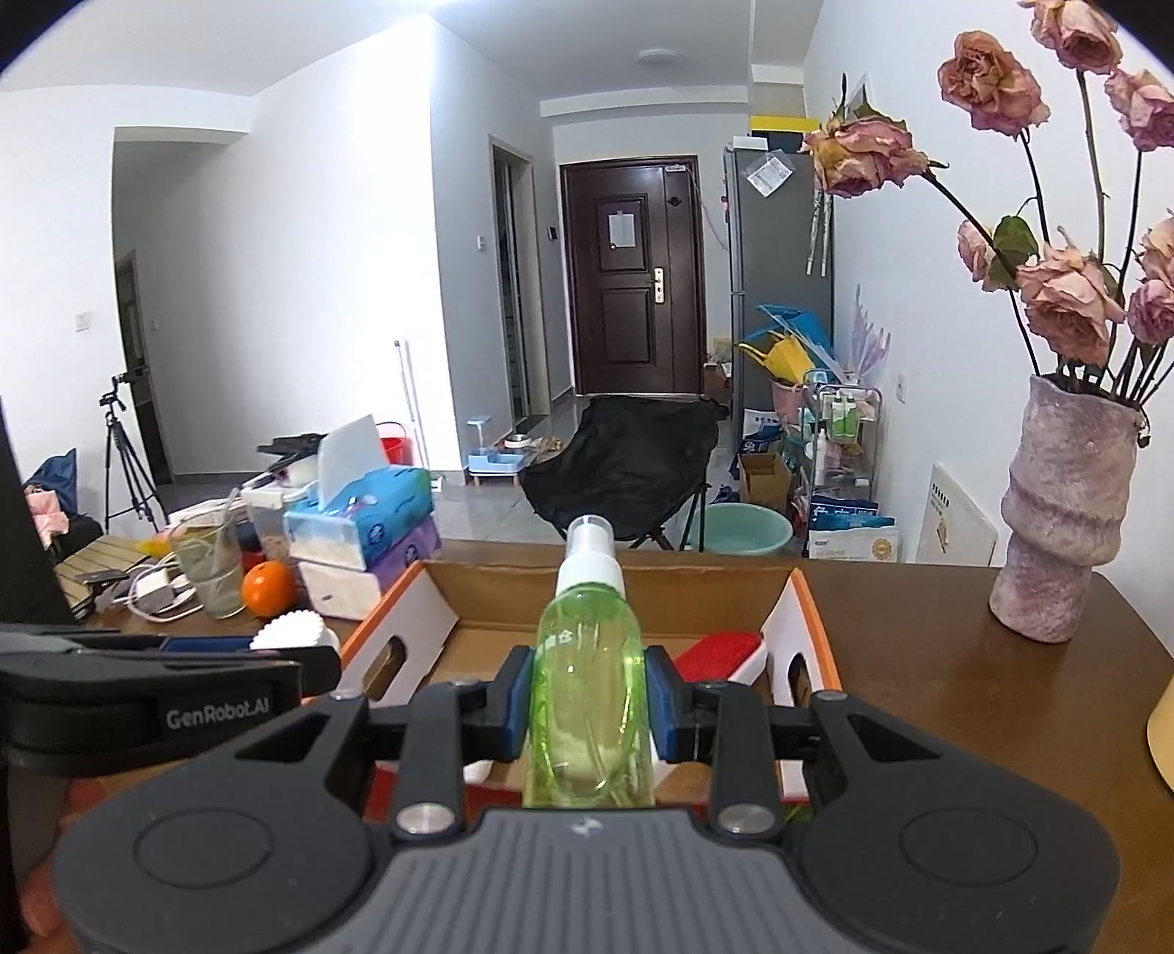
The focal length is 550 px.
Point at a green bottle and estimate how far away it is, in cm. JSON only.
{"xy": [588, 693], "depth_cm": 11.7}
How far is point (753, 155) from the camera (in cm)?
227.2
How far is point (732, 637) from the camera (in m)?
0.41
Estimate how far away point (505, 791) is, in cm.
25.2
